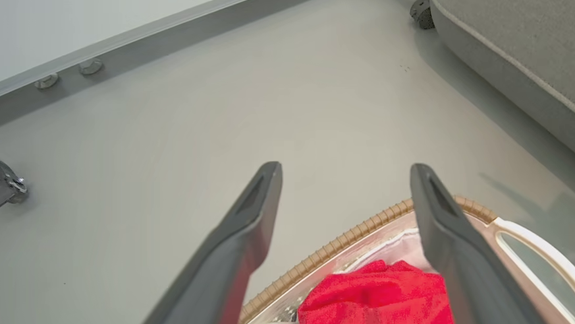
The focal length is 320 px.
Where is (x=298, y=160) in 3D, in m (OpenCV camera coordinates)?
(0.017, -0.002, 0.492)

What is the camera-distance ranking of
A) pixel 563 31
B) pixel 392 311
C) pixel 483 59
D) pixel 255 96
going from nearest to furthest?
pixel 392 311, pixel 563 31, pixel 483 59, pixel 255 96

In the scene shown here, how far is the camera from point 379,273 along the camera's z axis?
0.281 m

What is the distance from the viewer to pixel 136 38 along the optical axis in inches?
22.79

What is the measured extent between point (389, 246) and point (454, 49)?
1.214 ft

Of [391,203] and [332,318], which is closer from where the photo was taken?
[332,318]

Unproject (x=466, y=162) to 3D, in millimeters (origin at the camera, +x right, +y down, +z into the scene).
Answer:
(274, 0, 456)

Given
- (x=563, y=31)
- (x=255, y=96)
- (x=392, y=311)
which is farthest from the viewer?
(x=255, y=96)

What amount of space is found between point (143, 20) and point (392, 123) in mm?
438

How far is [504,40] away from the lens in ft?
1.286

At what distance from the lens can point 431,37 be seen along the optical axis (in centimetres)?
60.3

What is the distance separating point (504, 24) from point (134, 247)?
22.44 inches

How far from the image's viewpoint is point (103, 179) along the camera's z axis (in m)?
0.513

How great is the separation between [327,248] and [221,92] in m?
0.389

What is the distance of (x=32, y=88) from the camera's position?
631 mm

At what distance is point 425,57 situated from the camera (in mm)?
577

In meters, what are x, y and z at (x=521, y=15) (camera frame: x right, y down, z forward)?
(0.287, -0.183, 0.359)

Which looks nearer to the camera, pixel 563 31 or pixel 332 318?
pixel 332 318

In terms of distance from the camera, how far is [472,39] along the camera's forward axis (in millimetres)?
442

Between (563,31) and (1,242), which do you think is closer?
(563,31)

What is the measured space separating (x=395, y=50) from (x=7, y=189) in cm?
64.5

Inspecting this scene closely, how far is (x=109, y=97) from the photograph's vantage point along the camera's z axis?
0.602 m

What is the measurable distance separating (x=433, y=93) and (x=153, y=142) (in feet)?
1.541
